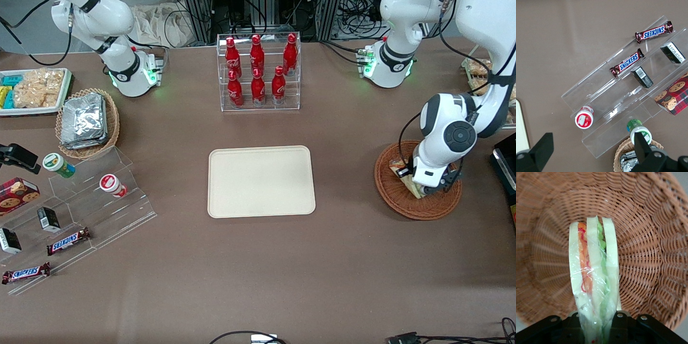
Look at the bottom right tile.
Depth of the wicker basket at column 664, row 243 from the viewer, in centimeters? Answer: 18.6 cm
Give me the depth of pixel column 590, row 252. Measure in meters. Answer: 0.128 m
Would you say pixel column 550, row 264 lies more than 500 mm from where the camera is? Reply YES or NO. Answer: NO
